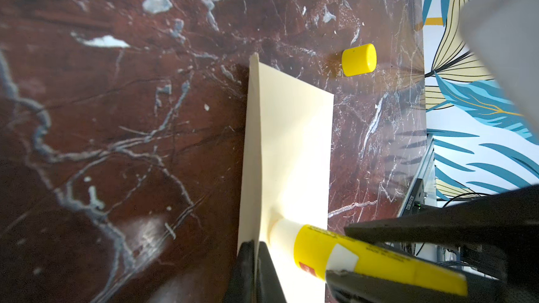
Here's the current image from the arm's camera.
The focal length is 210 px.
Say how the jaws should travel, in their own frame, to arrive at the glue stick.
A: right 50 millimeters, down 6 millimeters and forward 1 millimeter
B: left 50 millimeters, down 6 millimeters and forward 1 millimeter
A

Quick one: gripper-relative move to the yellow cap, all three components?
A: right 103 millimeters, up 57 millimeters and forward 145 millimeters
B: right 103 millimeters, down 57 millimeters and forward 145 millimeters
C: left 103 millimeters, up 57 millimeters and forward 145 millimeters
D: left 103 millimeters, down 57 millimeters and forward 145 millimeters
A

